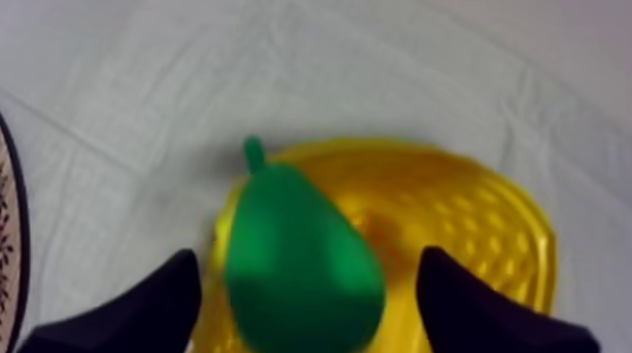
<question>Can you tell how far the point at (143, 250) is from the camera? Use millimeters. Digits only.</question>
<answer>249</answer>
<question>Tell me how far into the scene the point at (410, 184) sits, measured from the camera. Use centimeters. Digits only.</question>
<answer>23.1</answer>
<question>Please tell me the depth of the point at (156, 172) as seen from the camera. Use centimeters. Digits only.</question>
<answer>25.9</answer>
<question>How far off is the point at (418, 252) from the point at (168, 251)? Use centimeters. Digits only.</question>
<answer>17.1</answer>
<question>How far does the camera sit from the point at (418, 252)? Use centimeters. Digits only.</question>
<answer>27.0</answer>
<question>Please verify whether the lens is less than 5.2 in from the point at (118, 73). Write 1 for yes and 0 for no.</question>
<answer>0</answer>
